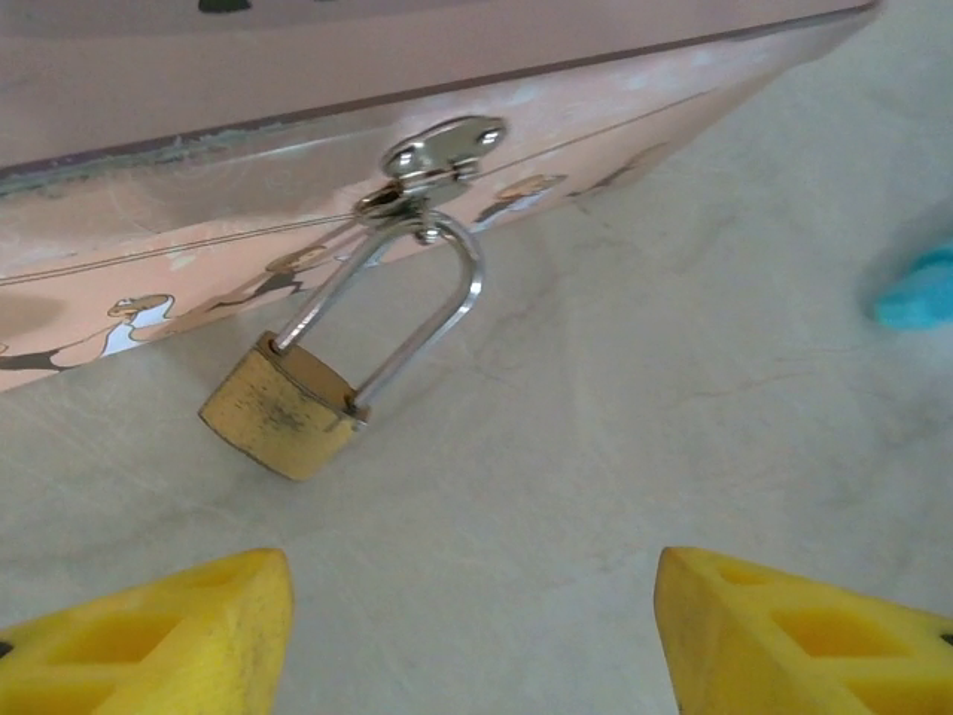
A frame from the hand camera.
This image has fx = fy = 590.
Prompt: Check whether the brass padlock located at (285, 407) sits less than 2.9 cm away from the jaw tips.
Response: nope

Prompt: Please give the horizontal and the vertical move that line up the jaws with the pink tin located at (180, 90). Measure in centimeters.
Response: 3.5 cm to the left, 7.1 cm up

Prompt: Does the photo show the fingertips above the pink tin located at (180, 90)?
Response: nope

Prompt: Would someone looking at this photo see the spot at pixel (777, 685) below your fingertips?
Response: yep

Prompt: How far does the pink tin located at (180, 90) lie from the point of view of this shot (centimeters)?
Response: 7.0 cm

